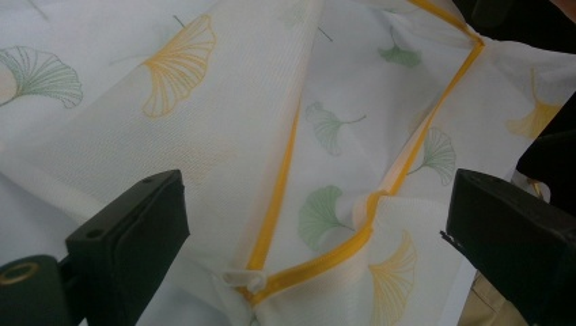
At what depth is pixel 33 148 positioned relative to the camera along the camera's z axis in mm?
162

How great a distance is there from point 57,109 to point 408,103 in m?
0.29

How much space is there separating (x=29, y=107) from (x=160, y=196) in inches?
5.97

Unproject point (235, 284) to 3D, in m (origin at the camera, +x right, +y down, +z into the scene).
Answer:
(-0.030, 0.070, 0.169)

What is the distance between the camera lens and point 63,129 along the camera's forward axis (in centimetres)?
17.1

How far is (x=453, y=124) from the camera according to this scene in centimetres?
30.9

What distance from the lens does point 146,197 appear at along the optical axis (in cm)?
7.4

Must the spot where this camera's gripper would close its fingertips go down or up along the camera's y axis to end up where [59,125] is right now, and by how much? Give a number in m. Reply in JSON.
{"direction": "up", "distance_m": 0.029}

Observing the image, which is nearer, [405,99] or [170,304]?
[170,304]

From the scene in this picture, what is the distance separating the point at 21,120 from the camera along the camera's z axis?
165mm

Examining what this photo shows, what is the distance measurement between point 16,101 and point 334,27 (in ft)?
0.86

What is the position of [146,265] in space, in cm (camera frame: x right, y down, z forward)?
(-3.4, 2.5, 7.0)

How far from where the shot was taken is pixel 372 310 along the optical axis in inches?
7.95

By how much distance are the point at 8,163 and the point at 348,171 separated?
0.699ft

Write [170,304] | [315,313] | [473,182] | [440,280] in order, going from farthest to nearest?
[440,280] → [315,313] → [170,304] → [473,182]

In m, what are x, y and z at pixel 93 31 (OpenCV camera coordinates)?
(-0.134, -0.090, 0.200)

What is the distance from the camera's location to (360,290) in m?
0.20

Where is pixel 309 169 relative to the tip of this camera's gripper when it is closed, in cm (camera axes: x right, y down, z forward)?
(0.6, -0.3, 11.1)

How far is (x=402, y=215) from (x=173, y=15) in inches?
9.62

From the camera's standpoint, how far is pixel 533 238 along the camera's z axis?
66 millimetres

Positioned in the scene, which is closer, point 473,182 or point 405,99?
point 473,182

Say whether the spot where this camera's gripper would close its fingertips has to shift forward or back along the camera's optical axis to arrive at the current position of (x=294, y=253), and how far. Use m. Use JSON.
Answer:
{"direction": "forward", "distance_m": 0.082}

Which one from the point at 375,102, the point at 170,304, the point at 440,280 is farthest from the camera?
the point at 375,102

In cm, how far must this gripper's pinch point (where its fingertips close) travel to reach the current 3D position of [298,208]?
9.8

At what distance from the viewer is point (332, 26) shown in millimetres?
297

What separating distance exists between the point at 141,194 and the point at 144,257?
0.62 inches

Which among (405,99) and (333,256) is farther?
(405,99)
